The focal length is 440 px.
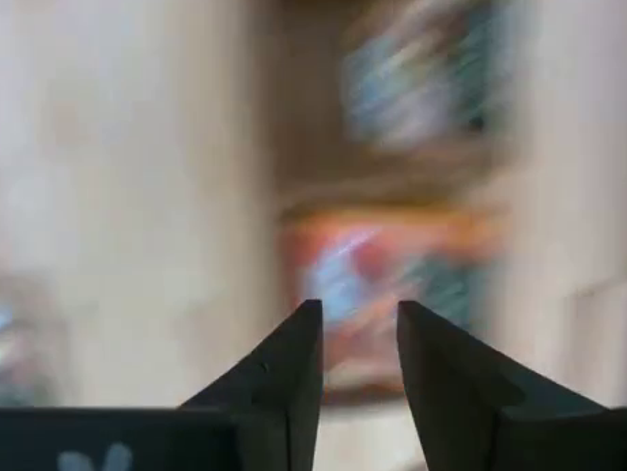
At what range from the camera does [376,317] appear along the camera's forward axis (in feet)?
0.55

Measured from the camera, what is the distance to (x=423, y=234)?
154 mm

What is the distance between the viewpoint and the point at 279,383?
0.214ft

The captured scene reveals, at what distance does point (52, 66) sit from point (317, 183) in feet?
0.40

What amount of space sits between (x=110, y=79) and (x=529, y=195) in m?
0.20

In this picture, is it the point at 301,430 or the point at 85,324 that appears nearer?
the point at 301,430

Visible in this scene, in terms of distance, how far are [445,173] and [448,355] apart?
146 millimetres

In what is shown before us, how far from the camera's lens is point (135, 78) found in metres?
0.19

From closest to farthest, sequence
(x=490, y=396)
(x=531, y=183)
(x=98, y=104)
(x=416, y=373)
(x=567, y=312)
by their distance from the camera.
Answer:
(x=490, y=396), (x=416, y=373), (x=98, y=104), (x=531, y=183), (x=567, y=312)

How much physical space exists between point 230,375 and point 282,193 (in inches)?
5.60

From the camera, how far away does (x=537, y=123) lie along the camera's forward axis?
205 mm

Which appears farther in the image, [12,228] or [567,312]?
[567,312]

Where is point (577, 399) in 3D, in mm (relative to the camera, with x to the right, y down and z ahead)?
(37, 23, 60)

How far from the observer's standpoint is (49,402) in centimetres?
22.7

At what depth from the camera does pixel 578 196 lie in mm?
217

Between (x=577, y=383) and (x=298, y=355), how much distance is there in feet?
0.79

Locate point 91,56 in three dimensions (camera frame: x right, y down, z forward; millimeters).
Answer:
(-92, -74, 185)

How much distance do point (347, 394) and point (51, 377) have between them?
15.5 centimetres

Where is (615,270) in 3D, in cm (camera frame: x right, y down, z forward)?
(15.9, 1.8, 22.9)

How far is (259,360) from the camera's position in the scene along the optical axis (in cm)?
7.3

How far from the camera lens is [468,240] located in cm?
14.7

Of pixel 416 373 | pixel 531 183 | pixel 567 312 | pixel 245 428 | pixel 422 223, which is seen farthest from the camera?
pixel 567 312

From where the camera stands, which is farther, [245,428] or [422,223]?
[422,223]
